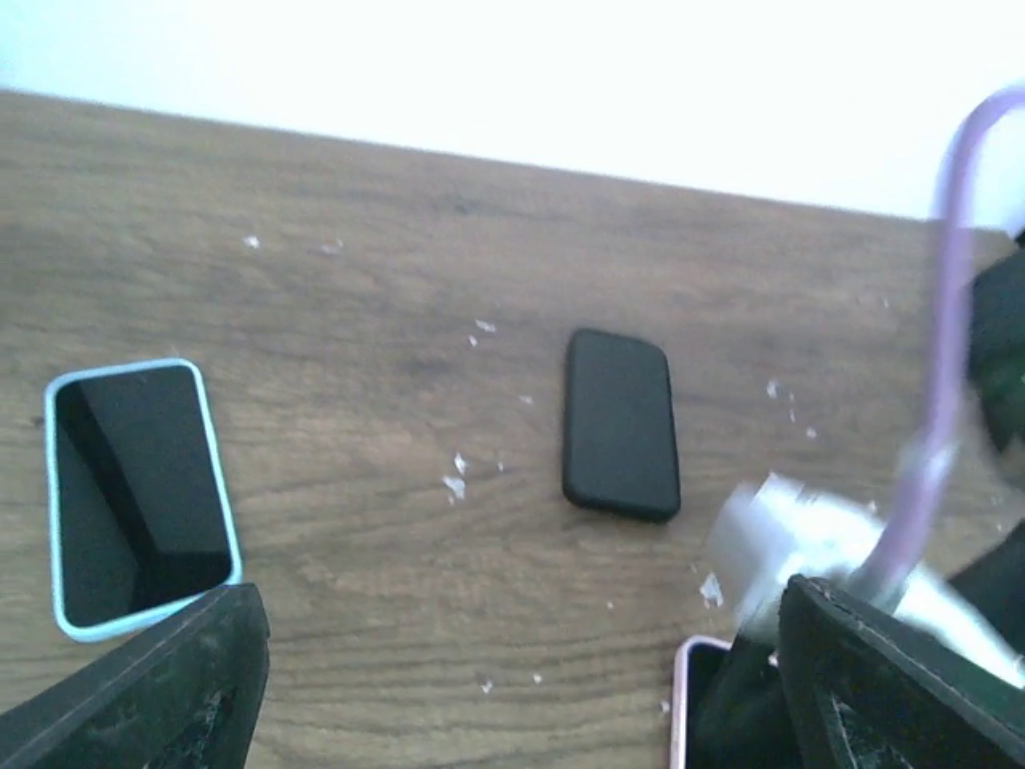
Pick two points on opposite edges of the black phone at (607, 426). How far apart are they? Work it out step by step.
Actual span ≈ 8.0 cm
Opposite edges: (562, 426), (675, 426)
Span in pixels = 675 − 562 = 113 px
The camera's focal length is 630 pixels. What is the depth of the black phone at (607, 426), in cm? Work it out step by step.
Distance from the camera = focal length × actual span ÷ span in pixels = 630 × 8.0 ÷ 113 = 44.6 cm
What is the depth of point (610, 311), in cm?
51.3
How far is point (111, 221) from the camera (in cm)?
44.4
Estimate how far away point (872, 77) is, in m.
0.618
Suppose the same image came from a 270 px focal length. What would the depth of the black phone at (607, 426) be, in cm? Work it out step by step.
Distance from the camera = focal length × actual span ÷ span in pixels = 270 × 8.0 ÷ 113 = 19.1 cm
